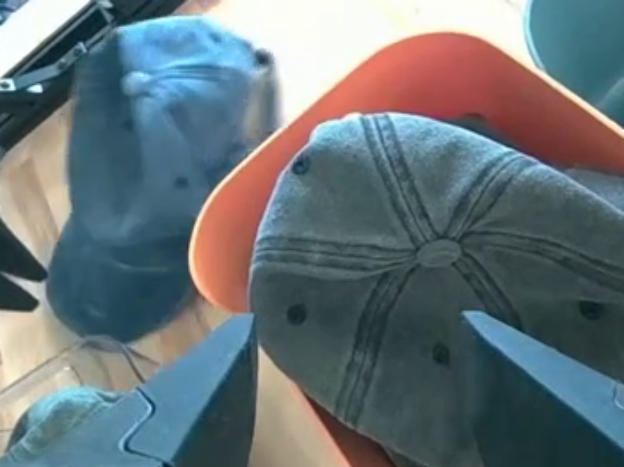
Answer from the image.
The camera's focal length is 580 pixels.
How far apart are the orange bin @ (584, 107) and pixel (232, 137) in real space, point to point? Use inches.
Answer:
8.2 inches
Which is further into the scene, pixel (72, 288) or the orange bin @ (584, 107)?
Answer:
pixel (72, 288)
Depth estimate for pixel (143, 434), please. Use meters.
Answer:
0.062 meters
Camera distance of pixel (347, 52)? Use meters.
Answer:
0.461 meters
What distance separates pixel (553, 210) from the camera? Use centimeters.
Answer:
19.5 centimeters
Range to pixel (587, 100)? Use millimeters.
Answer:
346 millimeters
